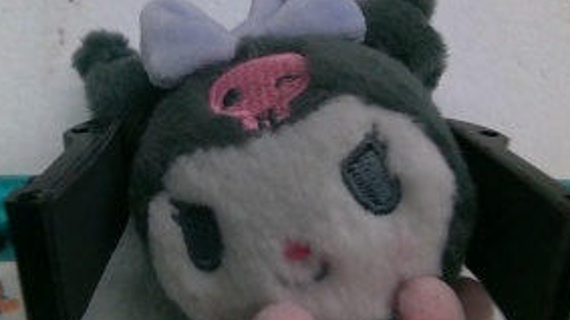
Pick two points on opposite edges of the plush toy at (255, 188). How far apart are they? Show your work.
Real size: about 4.9 cm
Endpoints: (133, 213), (457, 149)
Apparent size = sqrt((457 - 133)^2 + (213 - 149)^2) = 330 px
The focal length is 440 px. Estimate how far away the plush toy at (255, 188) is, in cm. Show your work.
Distance from the camera = focal length * real size / apparent size = 440 * 4.9 / 330 = 6.5 cm
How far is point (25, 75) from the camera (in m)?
0.134
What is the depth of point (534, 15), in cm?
14.7
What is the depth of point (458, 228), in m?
0.062
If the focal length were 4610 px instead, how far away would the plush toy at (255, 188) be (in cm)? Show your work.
Distance from the camera = focal length * real size / apparent size = 4610 * 4.9 / 330 = 68.5 cm
